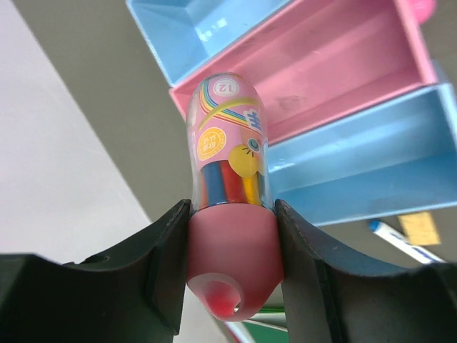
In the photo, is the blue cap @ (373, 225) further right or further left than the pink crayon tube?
right
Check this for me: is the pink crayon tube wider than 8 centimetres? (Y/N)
N
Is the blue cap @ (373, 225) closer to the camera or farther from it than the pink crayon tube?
farther
